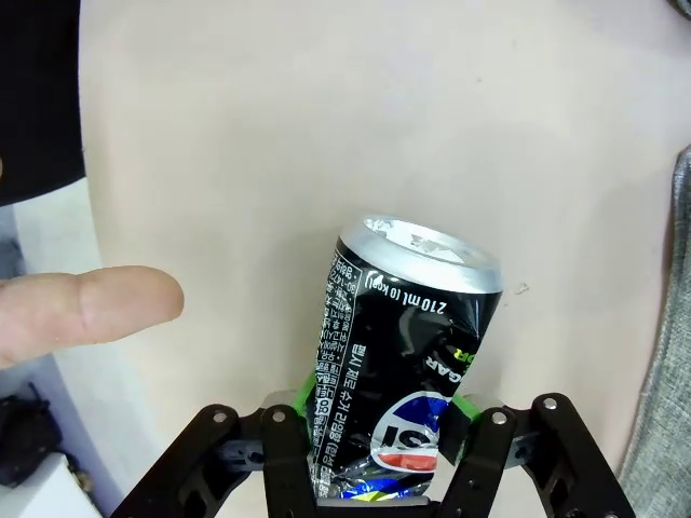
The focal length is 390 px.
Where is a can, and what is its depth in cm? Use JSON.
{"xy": [411, 299], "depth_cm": 9.6}
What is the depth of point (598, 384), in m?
0.17
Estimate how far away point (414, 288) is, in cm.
9.5
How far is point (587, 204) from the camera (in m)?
0.14
